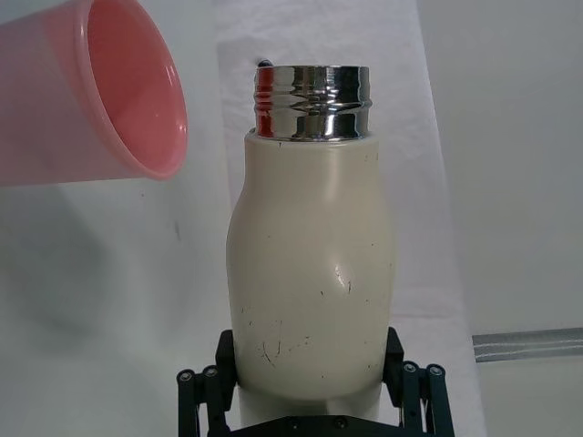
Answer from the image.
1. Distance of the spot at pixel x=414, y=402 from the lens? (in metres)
0.136
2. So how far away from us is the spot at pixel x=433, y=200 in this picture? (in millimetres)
504
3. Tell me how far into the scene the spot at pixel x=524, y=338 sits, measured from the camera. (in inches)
26.4
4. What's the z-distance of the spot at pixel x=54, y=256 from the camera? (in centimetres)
18.0
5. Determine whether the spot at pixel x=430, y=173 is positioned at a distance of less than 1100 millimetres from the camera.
yes
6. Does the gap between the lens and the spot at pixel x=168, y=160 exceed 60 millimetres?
yes
